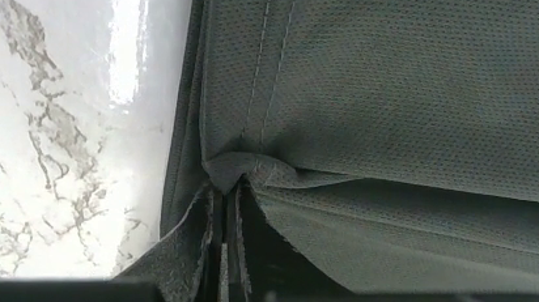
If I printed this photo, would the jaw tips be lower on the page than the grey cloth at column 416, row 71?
Yes.
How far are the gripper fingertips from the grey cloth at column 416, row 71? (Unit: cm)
6.2 cm away.
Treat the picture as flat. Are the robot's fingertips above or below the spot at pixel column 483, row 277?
In the picture, the robot's fingertips are above the spot at pixel column 483, row 277.
